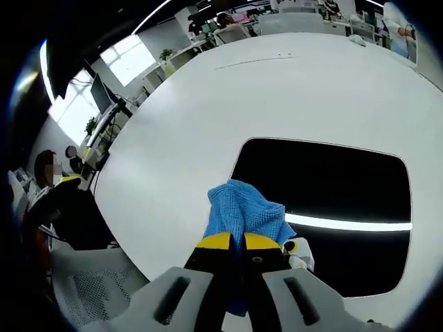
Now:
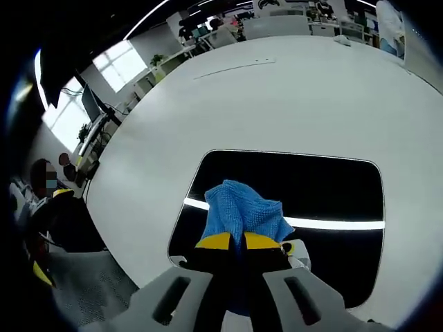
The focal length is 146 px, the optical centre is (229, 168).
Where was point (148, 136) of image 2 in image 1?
[163, 126]
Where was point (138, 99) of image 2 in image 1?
[147, 93]
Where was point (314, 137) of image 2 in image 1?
[339, 131]
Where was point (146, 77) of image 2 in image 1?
[155, 71]
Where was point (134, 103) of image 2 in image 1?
[143, 97]
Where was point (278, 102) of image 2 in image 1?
[302, 96]
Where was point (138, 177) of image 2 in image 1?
[153, 167]
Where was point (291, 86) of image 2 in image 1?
[312, 81]
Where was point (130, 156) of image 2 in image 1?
[143, 147]
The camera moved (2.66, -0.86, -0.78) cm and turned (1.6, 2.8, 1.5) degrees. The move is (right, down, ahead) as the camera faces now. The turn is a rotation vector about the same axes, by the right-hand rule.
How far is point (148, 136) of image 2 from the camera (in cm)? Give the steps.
Same point in image 1: (163, 126)
Lens distortion: too large to triangulate
Estimated depth: about 33.4 cm
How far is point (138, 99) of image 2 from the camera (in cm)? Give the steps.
Same point in image 1: (147, 93)
Lens distortion: too large to triangulate
Estimated depth: about 359.0 cm
